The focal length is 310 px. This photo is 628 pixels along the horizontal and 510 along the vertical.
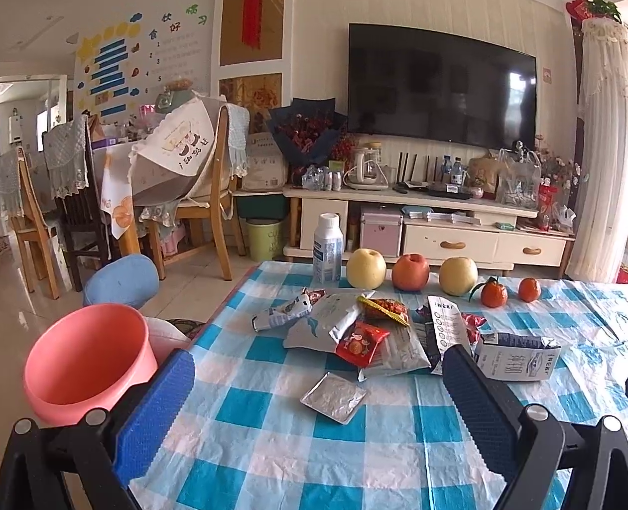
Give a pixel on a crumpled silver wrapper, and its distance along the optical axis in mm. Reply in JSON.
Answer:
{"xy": [281, 313], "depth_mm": 464}

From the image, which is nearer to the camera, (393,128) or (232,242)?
(393,128)

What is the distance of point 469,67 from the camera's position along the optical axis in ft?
4.59

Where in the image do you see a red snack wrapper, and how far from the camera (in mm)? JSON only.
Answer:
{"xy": [361, 342], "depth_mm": 388}

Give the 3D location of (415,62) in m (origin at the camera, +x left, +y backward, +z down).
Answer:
(-0.577, -1.446, -1.121)

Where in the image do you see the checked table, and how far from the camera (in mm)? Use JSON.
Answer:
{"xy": [268, 433], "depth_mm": 293}

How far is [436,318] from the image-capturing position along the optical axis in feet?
1.37

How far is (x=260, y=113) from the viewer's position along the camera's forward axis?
172.2cm

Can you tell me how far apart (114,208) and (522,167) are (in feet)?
6.96

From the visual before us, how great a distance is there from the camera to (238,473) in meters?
0.24

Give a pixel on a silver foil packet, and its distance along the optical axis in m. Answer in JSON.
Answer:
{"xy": [333, 396], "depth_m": 0.344}

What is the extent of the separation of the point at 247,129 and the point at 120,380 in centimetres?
153.2

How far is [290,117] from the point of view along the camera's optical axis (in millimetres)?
1586

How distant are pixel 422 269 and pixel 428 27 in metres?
1.70

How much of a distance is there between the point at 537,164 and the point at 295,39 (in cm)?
159.9

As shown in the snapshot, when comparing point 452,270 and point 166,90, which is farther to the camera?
point 166,90

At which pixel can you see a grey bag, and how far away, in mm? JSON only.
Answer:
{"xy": [329, 320], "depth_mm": 419}

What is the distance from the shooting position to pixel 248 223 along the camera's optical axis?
1.75 m

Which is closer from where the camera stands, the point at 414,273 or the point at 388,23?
the point at 414,273

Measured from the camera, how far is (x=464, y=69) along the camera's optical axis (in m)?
1.41

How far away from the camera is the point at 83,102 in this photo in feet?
5.97

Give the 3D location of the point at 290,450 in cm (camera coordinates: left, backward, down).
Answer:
(2.6, -27.3, 20.4)

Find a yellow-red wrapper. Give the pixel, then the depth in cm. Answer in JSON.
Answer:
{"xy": [383, 307], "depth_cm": 42.8}
